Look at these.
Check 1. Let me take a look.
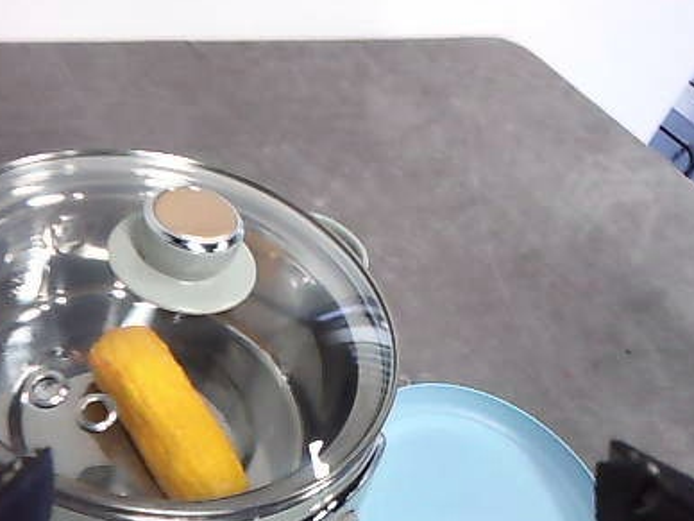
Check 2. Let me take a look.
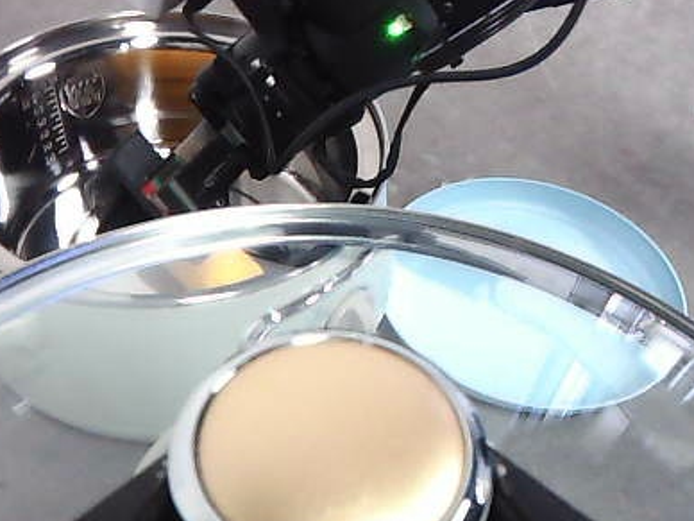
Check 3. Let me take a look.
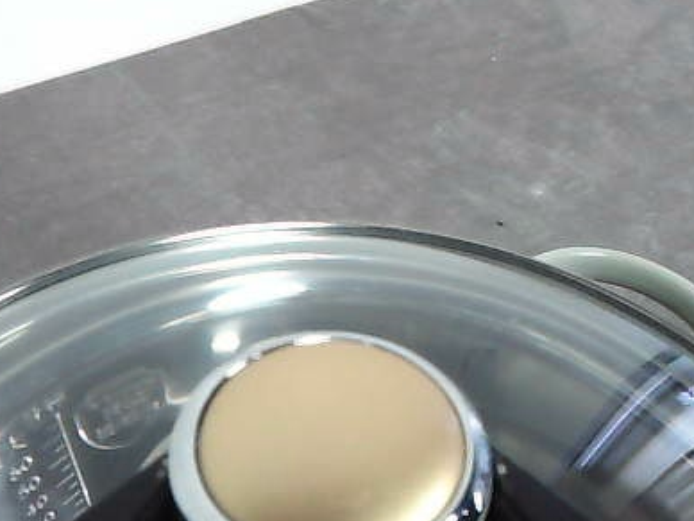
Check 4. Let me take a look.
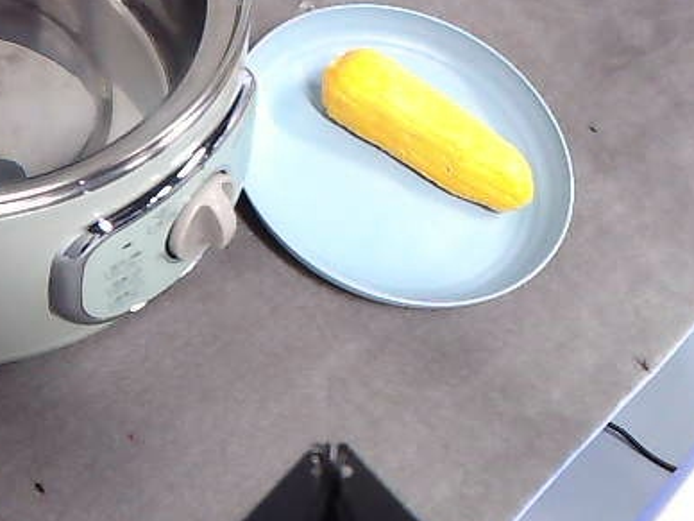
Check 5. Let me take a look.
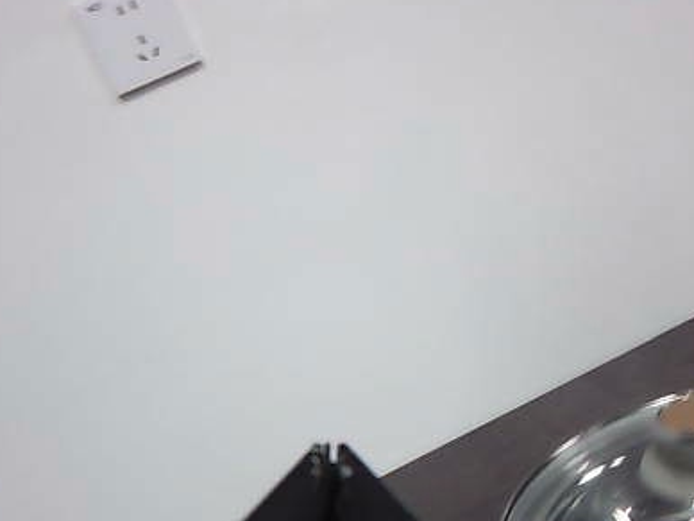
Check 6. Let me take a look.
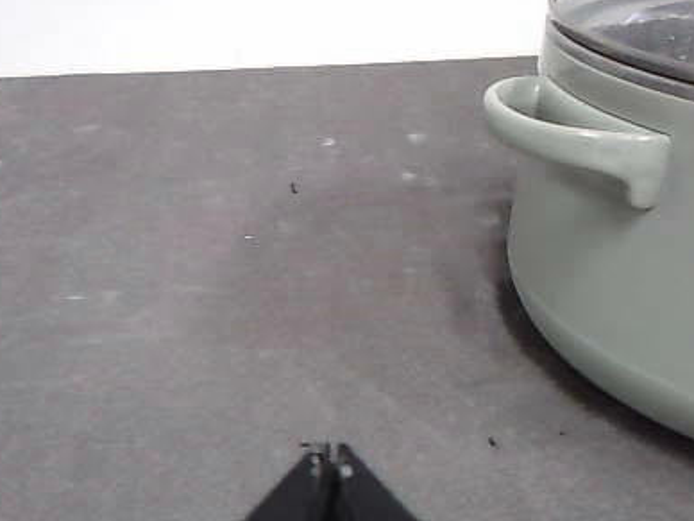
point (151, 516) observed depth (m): 0.276
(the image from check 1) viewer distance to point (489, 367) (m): 0.654
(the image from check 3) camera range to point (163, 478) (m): 0.113
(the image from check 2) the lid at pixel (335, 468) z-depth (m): 0.094
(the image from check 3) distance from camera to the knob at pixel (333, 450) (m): 0.098
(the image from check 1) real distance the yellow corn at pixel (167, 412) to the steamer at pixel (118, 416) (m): 0.038
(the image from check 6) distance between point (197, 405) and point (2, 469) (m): 0.077
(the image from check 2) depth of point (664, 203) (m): 0.625
